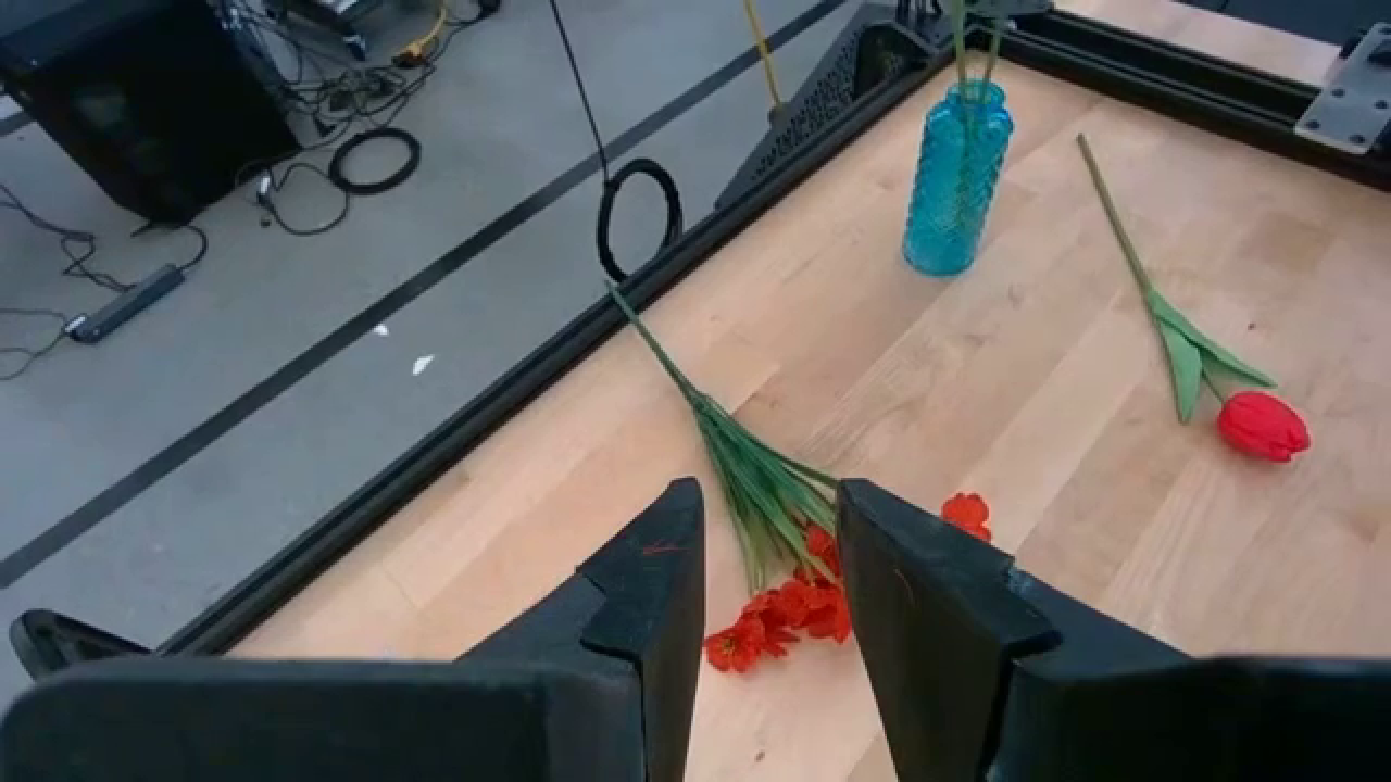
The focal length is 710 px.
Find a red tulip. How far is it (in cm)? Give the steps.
Position in the image: (1263, 431)
Endpoints: (1254, 455), (1277, 401)
Apparent span = sqrt((1277 - 1254)^2 + (455 - 401)^2) = 59 px
Real span: about 3.5 cm
Distance = focal length * real span / apparent span = 710 * 3.5 / 59 = 42.1 cm
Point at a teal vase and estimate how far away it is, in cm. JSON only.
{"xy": [968, 129], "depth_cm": 44.5}
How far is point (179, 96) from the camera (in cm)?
195.0
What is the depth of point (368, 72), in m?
2.480
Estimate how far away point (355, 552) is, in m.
0.444
